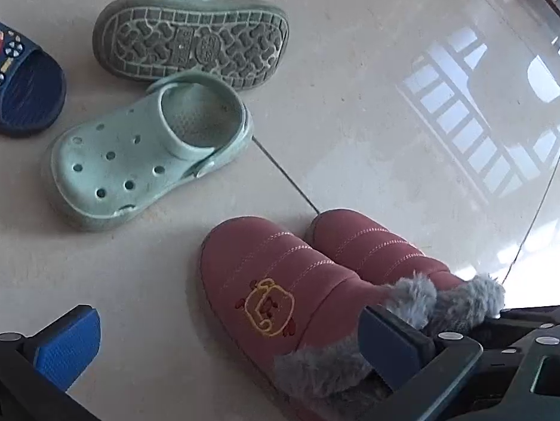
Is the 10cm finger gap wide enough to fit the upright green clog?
yep
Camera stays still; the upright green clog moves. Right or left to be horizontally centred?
right
